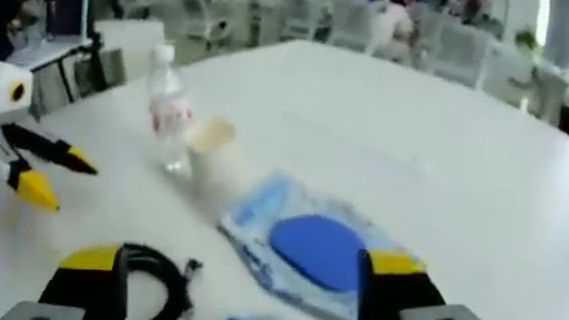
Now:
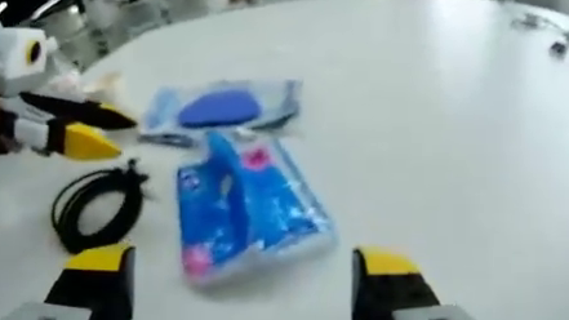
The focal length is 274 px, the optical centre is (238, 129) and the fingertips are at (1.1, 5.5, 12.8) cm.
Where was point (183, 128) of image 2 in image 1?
[269, 251]
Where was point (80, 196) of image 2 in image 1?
[128, 262]
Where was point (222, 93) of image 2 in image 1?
[335, 224]
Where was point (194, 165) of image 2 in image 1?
out of view
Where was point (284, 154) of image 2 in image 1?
out of view
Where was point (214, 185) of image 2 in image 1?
out of view
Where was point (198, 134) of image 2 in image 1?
[278, 274]
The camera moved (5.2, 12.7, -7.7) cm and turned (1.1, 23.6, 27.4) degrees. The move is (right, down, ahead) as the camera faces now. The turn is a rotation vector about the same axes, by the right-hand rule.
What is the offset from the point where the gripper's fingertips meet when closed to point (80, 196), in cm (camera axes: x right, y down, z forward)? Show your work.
Match in image 1: (128, 262)
Lens distortion: too large to triangulate
Depth by eye ≈ 26.6 cm
Right of the camera ≈ -17.9 cm
Down from the camera ≈ 7.6 cm
From the fingertips = (right, down, depth) - fingertips = (-17.9, 7.6, 26.6) - (1.1, 5.5, 12.8) = (-19.0, 2.1, 13.8) cm
Is that point where the fingertips would close? no
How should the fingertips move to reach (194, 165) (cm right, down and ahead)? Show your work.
Match in image 1: out of view, so can't triangulate
Depth by eye ≈ 26.1 cm
Right of the camera = (x - centre x) × depth / focal length = (194 - 238) × 26.1 / 274 = -4.2 cm
Down from the camera = (y - centre y) × depth / focal length = (165 - 129) × 26.1 / 274 = 3.4 cm
From the fingertips = (right, down, depth) - fingertips = (-4.2, 3.4, 26.1) - (1.1, 5.5, 12.8) = (-5.3, -2.1, 13.3) cm
Is that point where the fingertips would close? no
